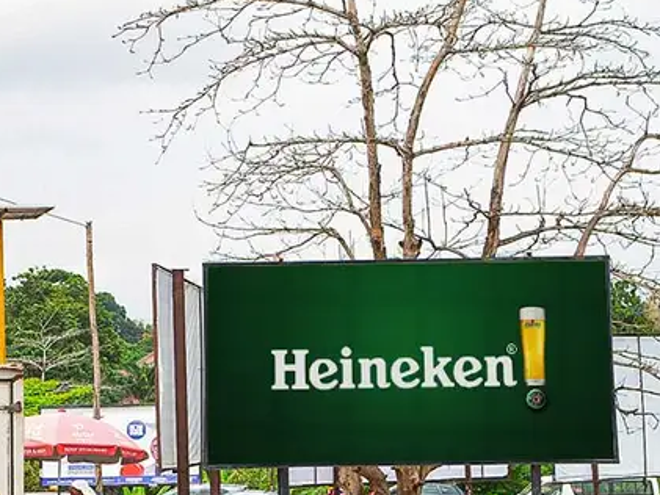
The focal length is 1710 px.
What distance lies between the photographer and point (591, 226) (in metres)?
20.0

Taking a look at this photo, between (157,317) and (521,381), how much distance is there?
535cm

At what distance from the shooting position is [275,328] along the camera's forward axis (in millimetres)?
16125

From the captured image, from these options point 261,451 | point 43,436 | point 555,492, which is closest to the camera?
point 261,451

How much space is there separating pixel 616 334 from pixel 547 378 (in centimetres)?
885

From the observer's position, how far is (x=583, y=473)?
43.6 metres

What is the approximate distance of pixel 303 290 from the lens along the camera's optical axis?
636 inches

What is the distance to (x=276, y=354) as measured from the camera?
16.1 meters

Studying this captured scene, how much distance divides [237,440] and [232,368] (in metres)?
0.67

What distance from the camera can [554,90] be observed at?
20288 mm

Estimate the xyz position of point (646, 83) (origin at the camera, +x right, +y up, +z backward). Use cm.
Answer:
(361, 187, -1967)

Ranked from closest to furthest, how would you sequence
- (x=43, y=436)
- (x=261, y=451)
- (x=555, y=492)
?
(x=261, y=451) → (x=43, y=436) → (x=555, y=492)

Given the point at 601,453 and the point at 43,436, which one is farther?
the point at 43,436

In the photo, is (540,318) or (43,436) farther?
(43,436)

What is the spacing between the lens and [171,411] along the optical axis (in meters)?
20.1

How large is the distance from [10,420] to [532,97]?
306 inches

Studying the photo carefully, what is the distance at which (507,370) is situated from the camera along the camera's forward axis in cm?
1619

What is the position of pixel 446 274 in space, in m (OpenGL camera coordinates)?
(1.09, -0.26, -16.13)

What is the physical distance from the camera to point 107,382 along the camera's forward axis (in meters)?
79.3

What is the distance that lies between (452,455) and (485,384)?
0.75 m

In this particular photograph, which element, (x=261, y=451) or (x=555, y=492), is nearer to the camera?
(x=261, y=451)

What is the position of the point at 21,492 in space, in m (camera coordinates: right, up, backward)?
(-2.99, -2.38, -16.44)

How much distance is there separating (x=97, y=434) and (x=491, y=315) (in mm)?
9909
